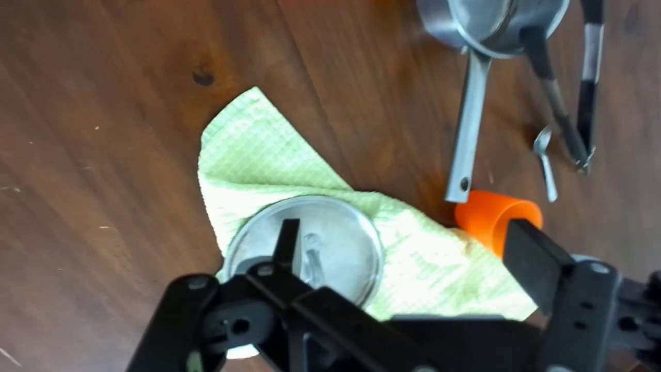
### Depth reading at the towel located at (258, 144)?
~40.1 cm

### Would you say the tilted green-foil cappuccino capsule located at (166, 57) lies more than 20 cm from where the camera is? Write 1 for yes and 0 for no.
This image doesn't seem to have a tilted green-foil cappuccino capsule in it.

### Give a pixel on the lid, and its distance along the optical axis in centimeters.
(341, 237), 44.6 cm

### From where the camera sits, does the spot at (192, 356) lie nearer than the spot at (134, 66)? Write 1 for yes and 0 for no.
1

